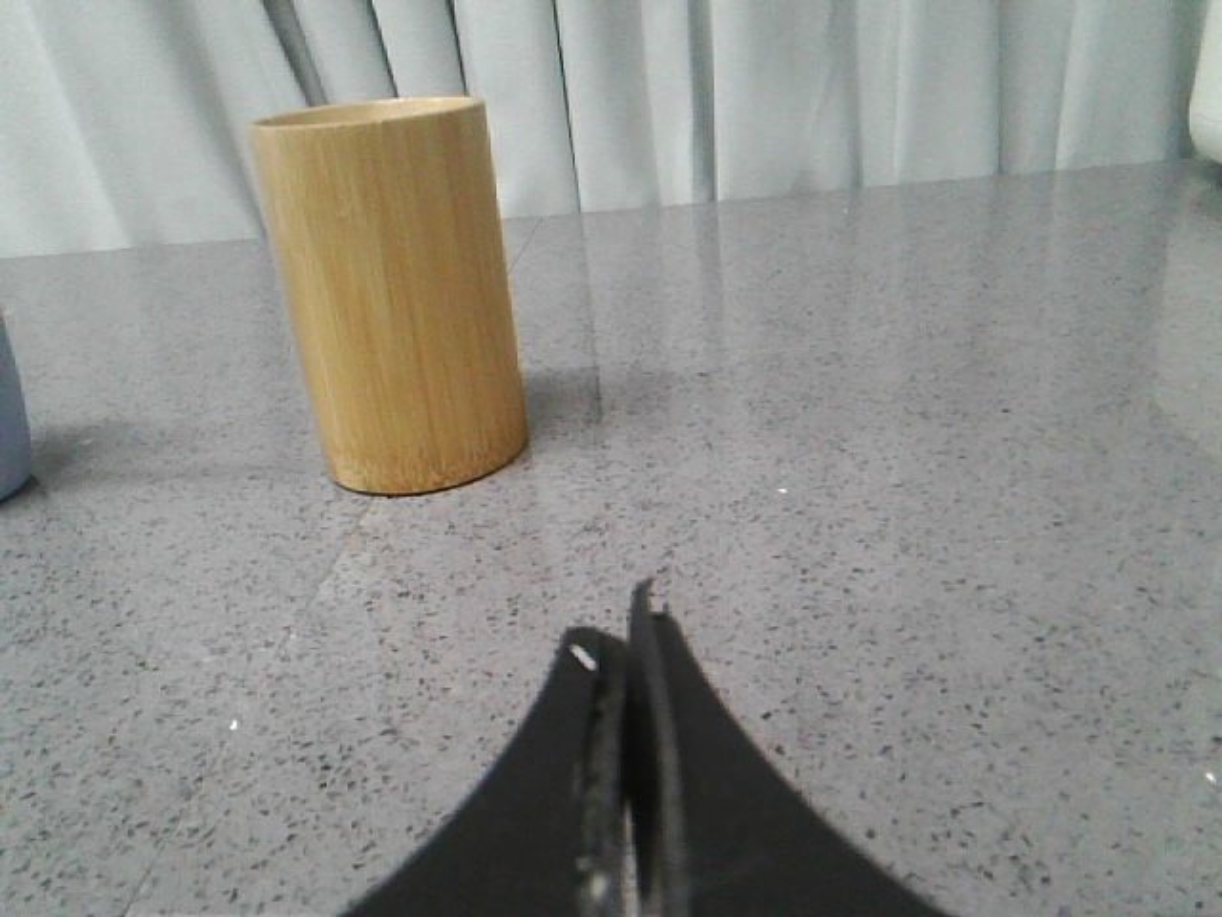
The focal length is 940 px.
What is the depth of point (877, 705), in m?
0.23
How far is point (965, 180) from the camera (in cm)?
72.0
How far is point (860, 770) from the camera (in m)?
0.21
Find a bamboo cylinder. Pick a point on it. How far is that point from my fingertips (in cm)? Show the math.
Where the fingertips would meet: at (628, 694), depth ≈ 11.7 cm
Bamboo cylinder: at (379, 190), depth ≈ 29.9 cm
Forward = object depth - fingertip depth = 29.9 - 11.7 = 18.2 cm
Right of the fingertips ≈ -7.5 cm
Down from the fingertips ≈ -11.0 cm
Distance = sqrt(forward^2 + right^2 + down^2) = sqrt(18.2^2 + (-7.5)^2 + (-11.0)^2) = 22.5 cm
